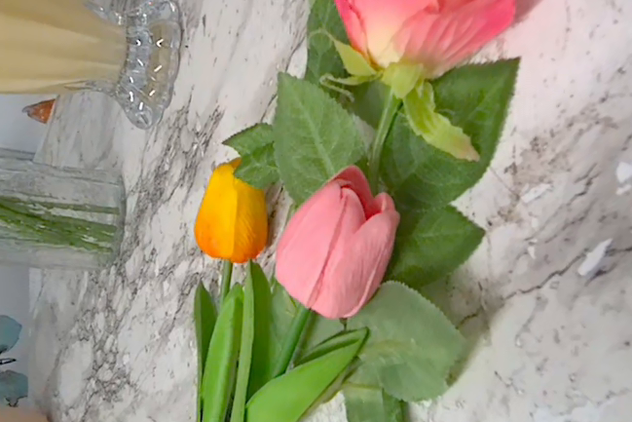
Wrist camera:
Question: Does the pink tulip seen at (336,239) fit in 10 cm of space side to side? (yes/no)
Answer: Yes

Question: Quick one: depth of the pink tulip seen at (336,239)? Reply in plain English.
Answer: In this image, the depth of the pink tulip seen at (336,239) is roughly 20.9 cm.

